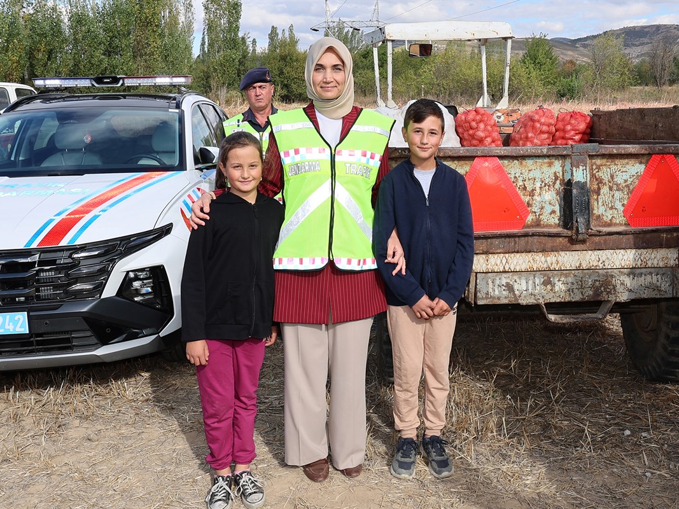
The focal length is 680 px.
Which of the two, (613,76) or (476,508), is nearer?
(476,508)

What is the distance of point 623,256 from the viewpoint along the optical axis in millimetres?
3251

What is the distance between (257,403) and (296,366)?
1.16m

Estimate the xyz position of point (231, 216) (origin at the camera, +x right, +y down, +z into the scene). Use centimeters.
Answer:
(-43, -15, 274)

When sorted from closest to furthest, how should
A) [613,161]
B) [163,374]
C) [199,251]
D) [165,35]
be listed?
[199,251], [613,161], [163,374], [165,35]

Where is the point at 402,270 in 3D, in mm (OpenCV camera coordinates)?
(264, 68, 2869)

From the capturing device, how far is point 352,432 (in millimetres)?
3010

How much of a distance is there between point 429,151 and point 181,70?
1211 inches

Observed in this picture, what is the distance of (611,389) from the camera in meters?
4.04

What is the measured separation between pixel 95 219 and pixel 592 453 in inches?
107

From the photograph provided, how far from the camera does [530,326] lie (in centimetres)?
528

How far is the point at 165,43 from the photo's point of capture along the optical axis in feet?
97.5

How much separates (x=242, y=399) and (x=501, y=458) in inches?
49.9

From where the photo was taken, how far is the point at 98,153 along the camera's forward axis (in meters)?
4.53

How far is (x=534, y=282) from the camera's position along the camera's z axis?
3233 millimetres

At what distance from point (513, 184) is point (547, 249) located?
348mm

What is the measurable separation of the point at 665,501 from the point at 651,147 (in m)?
1.55

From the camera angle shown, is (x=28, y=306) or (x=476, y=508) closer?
(x=476, y=508)

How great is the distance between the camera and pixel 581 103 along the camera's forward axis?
82.1 feet

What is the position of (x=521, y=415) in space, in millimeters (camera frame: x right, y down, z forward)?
(972, 858, 3670)

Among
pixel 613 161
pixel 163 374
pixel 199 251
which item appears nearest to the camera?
pixel 199 251

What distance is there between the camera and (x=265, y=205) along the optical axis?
111 inches

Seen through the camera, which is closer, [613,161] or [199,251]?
[199,251]
